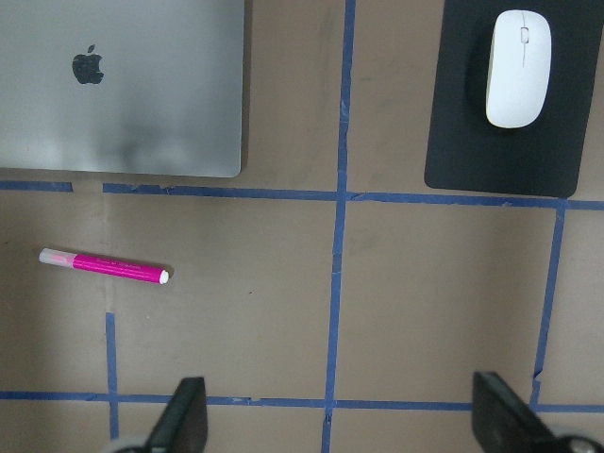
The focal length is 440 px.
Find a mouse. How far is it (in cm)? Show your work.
Pixel: (521, 44)
Edges: (488, 66), (549, 72)
Apparent size = √((549 − 488)² + (72 − 66)²) = 61 px
Real size ≈ 6.0 cm
Depth = focal length × real size / apparent size = 440 × 6.0 / 61 = 43.3 cm
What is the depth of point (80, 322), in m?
0.48
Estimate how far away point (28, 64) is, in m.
0.43
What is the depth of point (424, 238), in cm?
47.3
